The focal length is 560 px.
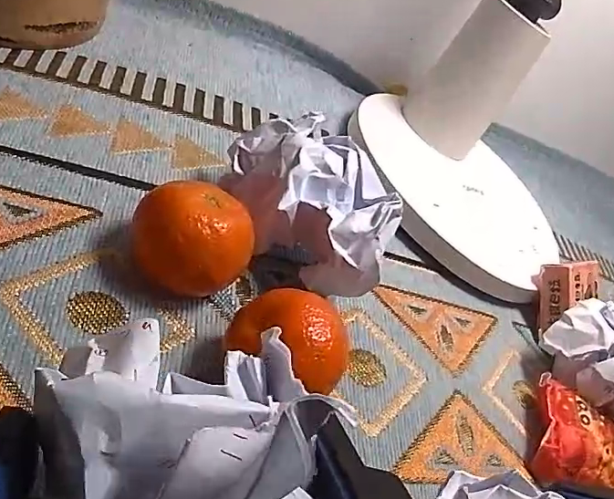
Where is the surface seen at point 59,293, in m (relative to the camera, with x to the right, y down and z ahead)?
(-0.076, 0.013, 0.161)

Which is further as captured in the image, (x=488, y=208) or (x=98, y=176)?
(x=488, y=208)

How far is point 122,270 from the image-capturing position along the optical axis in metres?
0.180

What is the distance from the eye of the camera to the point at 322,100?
340 millimetres

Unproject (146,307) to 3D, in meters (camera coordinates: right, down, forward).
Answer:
(-0.052, 0.019, 0.175)

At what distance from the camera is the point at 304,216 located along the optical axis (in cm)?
19.5

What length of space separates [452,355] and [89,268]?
157 mm

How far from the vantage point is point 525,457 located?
22.5 centimetres

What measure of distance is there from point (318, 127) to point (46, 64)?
0.436 feet

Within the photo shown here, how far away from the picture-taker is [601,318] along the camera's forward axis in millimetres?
248

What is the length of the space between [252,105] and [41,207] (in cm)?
14.7

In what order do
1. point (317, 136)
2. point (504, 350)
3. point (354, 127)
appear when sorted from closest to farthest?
point (317, 136), point (504, 350), point (354, 127)

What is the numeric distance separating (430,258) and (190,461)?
21.4 cm

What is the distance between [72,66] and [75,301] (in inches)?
5.53

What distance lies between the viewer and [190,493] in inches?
3.39

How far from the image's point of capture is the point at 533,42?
0.945ft

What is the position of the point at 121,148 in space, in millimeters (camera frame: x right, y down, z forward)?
(-75, -43, 221)

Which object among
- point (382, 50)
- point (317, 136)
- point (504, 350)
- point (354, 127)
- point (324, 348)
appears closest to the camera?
point (324, 348)

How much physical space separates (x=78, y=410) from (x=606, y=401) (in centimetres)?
23.8

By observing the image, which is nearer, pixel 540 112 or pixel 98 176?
pixel 98 176

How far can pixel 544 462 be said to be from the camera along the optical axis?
0.216 m

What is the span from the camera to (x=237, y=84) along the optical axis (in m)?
0.306

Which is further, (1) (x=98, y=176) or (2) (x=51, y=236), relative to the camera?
(1) (x=98, y=176)
